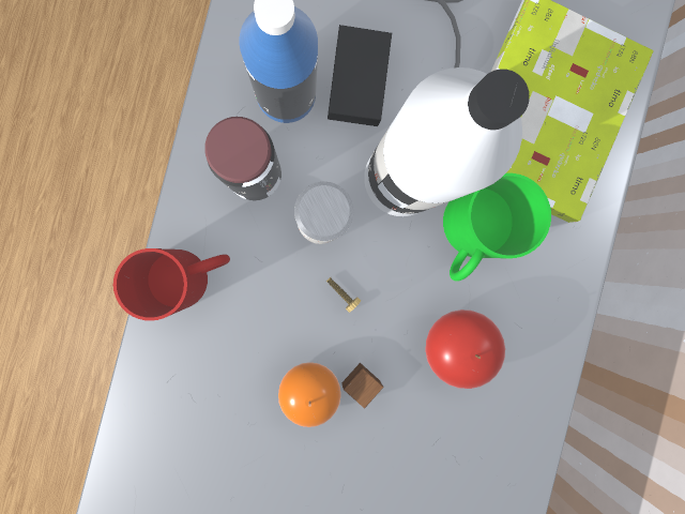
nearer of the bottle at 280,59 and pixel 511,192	The bottle at 280,59.
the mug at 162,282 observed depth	577mm.
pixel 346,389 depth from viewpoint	563mm.
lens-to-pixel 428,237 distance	600mm.
